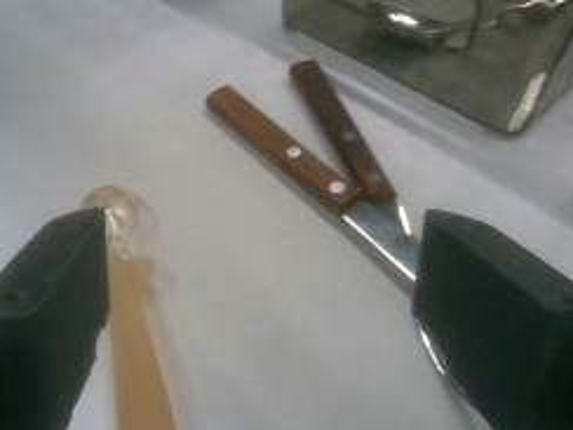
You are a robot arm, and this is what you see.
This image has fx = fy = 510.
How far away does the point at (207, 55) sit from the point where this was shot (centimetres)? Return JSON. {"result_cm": 29.3}
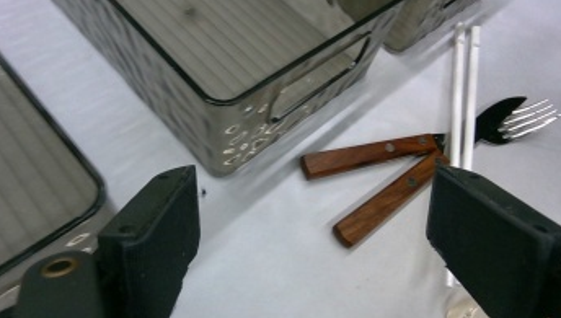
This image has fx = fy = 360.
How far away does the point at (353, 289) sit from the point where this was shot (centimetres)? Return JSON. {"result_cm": 19.8}
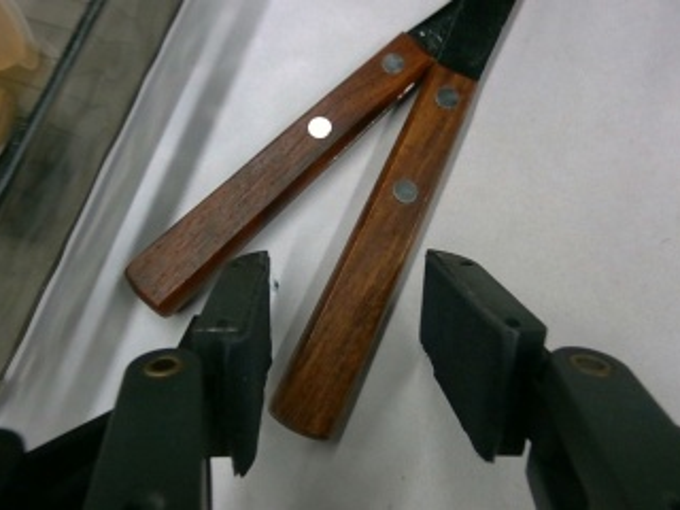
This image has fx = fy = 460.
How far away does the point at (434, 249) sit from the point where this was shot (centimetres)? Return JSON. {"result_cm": 11.0}
